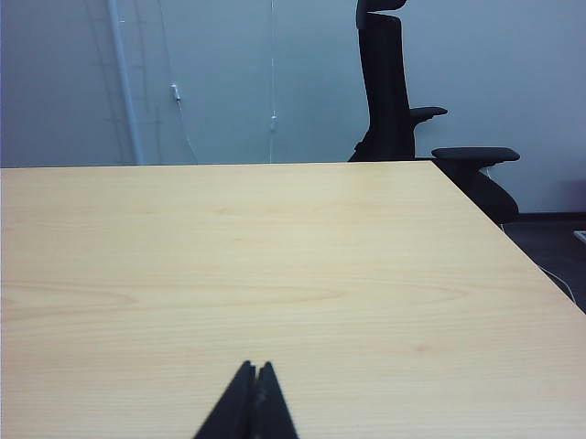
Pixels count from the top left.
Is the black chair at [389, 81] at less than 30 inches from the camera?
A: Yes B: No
B
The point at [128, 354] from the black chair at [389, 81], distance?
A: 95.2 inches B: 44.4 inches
B
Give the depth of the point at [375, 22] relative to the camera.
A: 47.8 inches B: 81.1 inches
A
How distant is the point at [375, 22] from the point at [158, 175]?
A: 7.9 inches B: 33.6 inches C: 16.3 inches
B
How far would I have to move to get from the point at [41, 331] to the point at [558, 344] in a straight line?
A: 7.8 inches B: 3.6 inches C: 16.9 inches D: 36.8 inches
C
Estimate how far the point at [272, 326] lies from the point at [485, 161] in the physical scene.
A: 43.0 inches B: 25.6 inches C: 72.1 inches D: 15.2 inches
A
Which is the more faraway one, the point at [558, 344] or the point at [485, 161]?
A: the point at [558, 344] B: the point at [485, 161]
B
